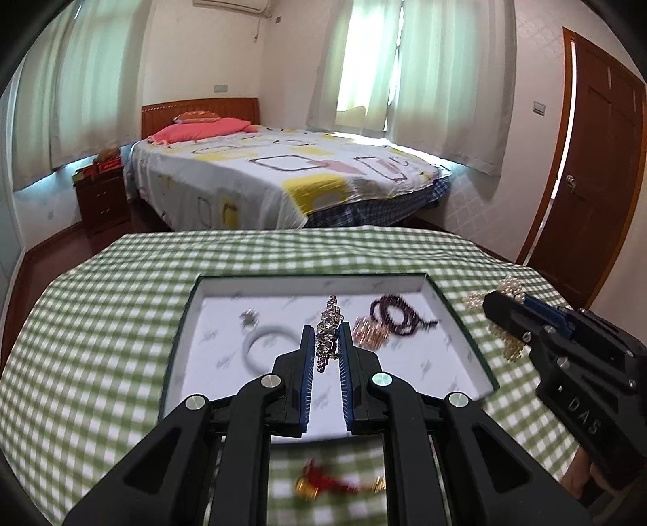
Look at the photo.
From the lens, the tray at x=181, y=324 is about 23.4 cm away.
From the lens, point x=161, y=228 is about 146.6 cm away.
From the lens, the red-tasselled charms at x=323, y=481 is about 14.7 cm away.
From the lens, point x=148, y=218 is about 158.5 cm away.
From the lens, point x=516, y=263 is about 143.4 cm away.
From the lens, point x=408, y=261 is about 43.7 cm away.
